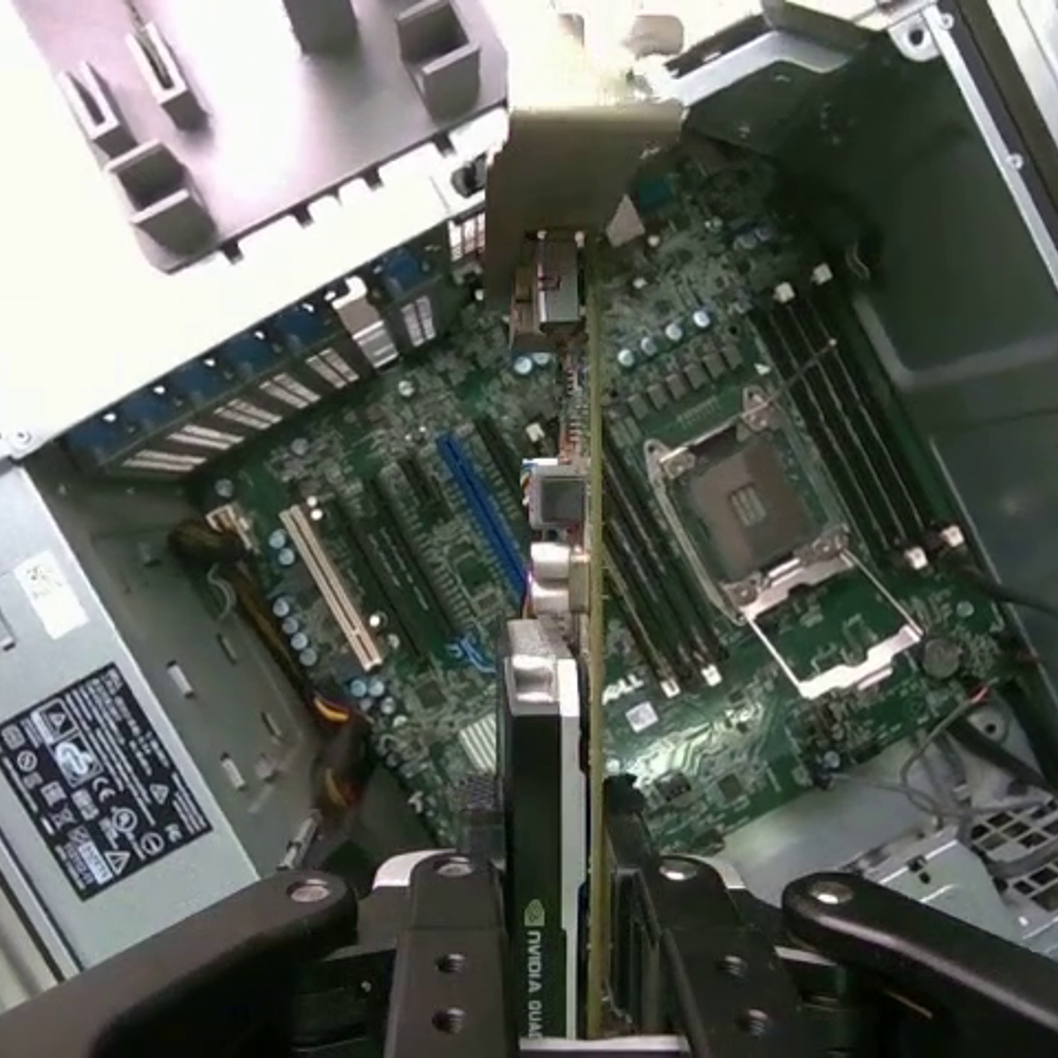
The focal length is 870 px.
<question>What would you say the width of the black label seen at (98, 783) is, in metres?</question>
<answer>Best guess: 0.050 metres.</answer>
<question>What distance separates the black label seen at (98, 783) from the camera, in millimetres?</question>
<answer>I'd say 282 millimetres.</answer>
